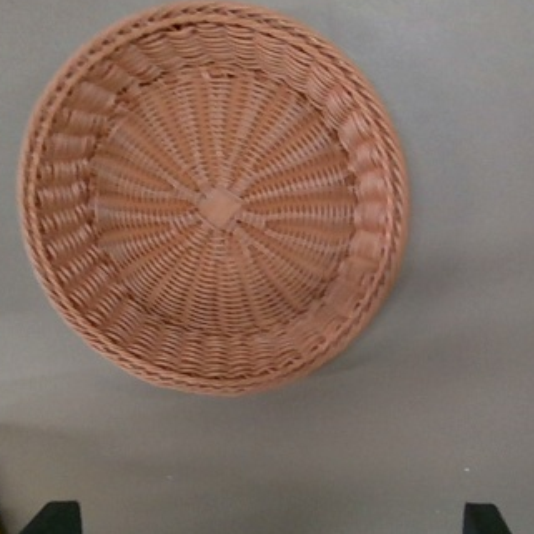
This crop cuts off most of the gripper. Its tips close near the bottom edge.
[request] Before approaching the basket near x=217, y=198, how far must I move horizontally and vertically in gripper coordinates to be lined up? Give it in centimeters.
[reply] Left 7.3 centimetres, up 7.8 centimetres.
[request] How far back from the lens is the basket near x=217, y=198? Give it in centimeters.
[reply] 52.2 centimetres.
